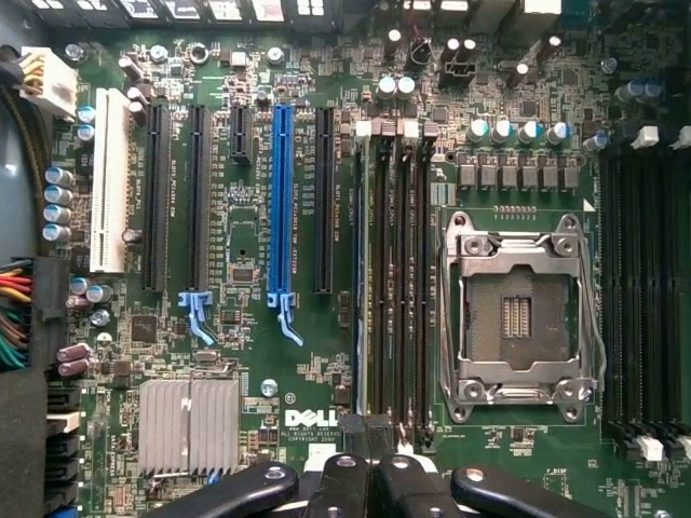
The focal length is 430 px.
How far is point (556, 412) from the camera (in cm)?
21.2
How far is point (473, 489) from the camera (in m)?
0.084
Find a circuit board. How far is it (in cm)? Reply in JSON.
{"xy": [145, 344], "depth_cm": 20.9}
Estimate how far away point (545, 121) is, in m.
0.218
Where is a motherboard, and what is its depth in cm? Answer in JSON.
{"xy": [396, 221], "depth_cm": 21.3}
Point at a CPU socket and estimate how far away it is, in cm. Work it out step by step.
Pixel: (519, 337)
Endpoints: (522, 233), (522, 404)
Apparent span = 404 - 233 = 171 px
True span ~ 8.4 cm
Distance from the camera = focal length * true span / apparent span = 430 * 8.4 / 171 = 21.1 cm
